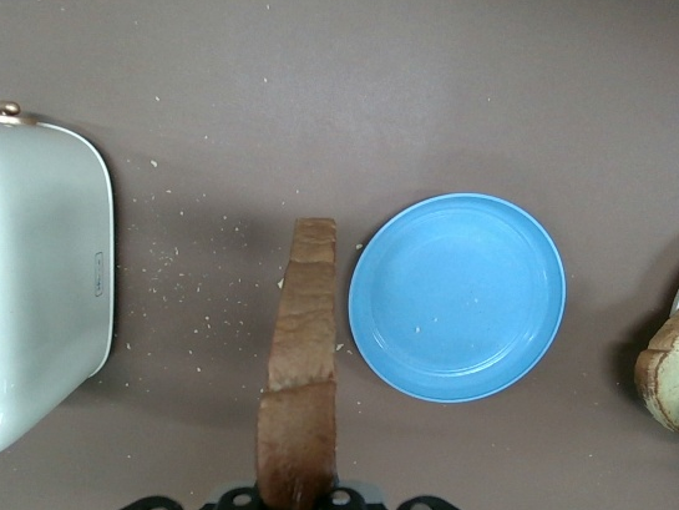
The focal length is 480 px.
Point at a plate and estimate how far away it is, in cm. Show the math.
Position in the image: (457, 292)
Edge pixels: (349, 298), (565, 298)
Size in the image = 565 - 349 = 216 px
Physical size ≈ 19.8 cm
Distance from the camera = focal length · physical size / size in the image = 480 · 19.8 / 216 = 44.0 cm
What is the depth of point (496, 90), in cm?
41.4
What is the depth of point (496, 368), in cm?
46.4
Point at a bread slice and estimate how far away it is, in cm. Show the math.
Position in the image: (297, 432)
Edge pixels: (263, 394), (334, 394)
Size in the image = 334 - 263 = 71 px
Physical size ≈ 1.8 cm
Distance from the camera = focal length · physical size / size in the image = 480 · 1.8 / 71 = 12.2 cm
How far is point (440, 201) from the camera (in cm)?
41.9
